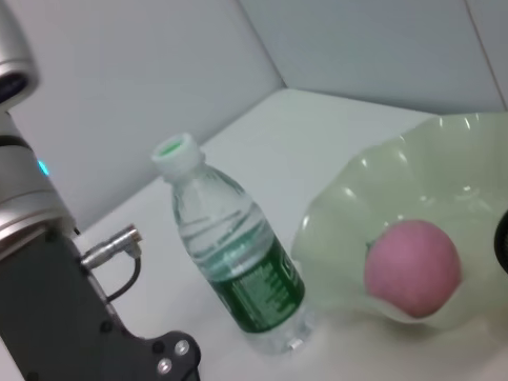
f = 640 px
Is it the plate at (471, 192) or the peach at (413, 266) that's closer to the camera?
The peach
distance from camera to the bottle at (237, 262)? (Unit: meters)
0.439 meters
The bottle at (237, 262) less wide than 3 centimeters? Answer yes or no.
No
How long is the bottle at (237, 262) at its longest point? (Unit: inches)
7.2 inches
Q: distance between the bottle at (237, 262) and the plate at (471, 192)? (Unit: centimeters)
20.4 centimeters
